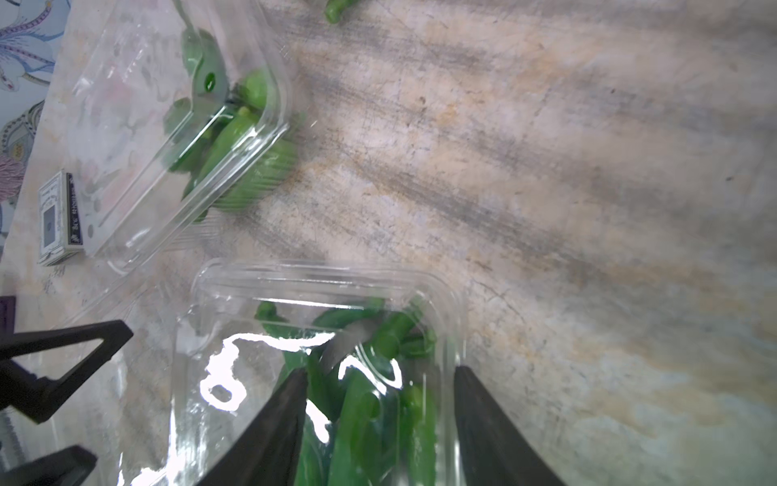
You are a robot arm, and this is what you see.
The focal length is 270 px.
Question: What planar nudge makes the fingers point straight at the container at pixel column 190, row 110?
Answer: left 11.9 cm, then up 7.6 cm

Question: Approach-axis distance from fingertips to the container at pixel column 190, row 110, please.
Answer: 11.9 cm

